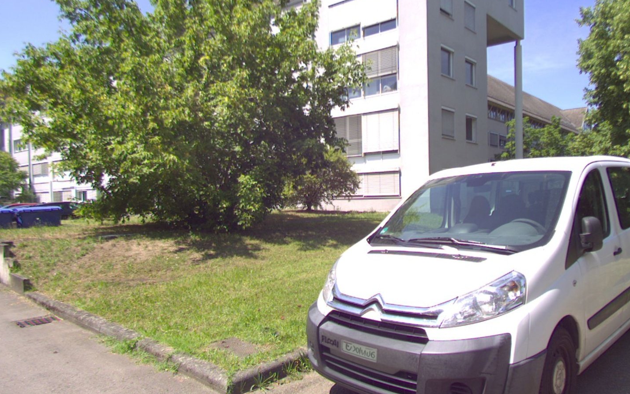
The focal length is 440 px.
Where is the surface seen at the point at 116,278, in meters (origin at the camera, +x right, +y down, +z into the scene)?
(-3.48, 1.39, 8.02)

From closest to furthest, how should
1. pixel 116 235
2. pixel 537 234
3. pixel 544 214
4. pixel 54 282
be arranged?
pixel 537 234 < pixel 544 214 < pixel 54 282 < pixel 116 235

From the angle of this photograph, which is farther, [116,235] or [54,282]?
[116,235]

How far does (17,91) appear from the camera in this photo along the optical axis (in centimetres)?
1092

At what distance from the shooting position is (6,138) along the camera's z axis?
55.6 m

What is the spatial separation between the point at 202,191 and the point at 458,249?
27.3ft

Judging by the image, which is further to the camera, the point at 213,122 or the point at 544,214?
the point at 213,122

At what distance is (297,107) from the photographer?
10994 mm

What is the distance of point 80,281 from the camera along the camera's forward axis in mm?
8033

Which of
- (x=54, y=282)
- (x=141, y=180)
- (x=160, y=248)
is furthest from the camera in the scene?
(x=141, y=180)

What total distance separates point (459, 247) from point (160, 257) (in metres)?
7.05

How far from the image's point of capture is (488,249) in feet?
9.51

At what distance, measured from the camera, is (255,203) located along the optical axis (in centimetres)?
1002

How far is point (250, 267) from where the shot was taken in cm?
794

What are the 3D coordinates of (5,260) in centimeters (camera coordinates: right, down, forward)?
(-585, 117, 879)

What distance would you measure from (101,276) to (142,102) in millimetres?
4315

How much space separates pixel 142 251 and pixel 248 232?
2515mm

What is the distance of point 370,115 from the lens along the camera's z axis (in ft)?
75.1

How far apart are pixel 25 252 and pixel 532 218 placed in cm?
943

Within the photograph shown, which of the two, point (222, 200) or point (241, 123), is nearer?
point (241, 123)

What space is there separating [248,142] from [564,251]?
9.19 meters

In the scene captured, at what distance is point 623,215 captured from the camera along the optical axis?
3632 millimetres

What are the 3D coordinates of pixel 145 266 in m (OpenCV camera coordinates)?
(-3.16, 1.26, 8.51)
